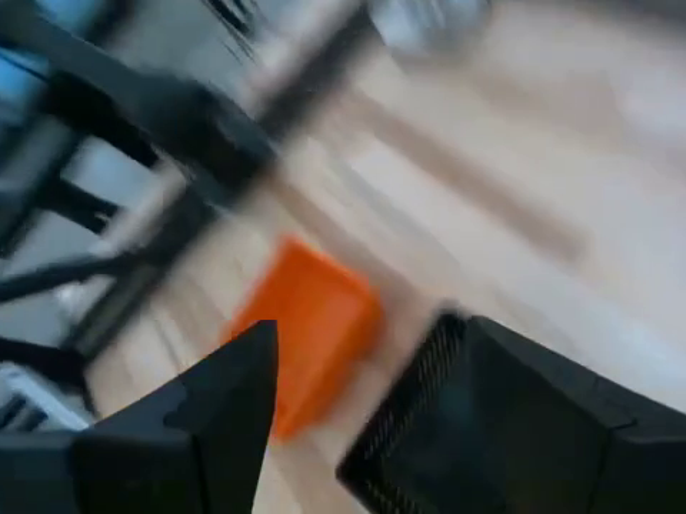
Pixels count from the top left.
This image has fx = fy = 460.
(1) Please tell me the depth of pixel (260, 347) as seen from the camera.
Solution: about 8.7 cm
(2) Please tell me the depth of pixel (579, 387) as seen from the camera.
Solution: about 7.2 cm
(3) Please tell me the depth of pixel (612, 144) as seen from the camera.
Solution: about 40.0 cm
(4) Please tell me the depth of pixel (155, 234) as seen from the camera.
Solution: about 58.9 cm
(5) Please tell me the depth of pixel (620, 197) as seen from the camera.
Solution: about 38.2 cm
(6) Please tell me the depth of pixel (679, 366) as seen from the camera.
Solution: about 32.5 cm
